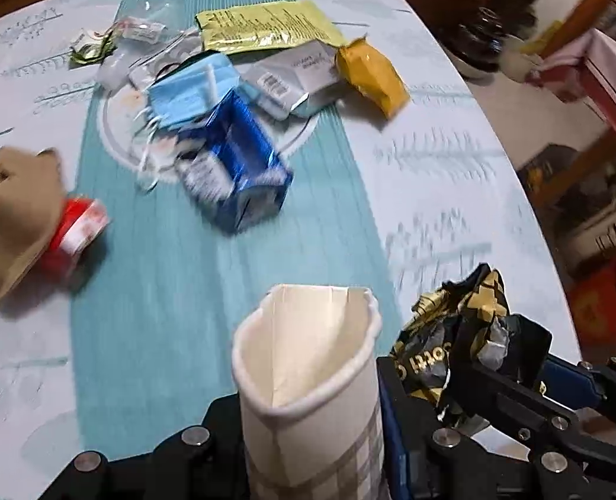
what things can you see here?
there's a paper cup in a gripper, a blue face mask, several crumpled wrappers, a brown paper piece and a red and white item on a covered table.
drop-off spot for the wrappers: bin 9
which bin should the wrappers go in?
the wrappers should go in bin 9.
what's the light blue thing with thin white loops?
a face mask
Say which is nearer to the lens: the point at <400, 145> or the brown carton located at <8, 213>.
The brown carton located at <8, 213>
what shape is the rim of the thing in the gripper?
it's a squashed, uneven round shape.
